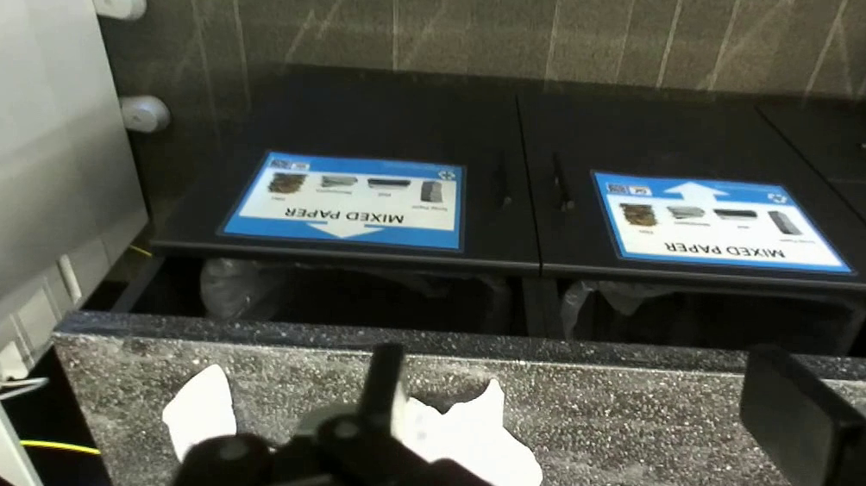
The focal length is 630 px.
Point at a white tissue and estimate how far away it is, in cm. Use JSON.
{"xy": [199, 417], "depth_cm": 60.2}
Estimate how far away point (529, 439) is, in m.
0.607
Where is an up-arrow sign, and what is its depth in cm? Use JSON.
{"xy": [337, 227], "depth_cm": 75.9}
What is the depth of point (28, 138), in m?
1.018
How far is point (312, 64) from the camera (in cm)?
126.6
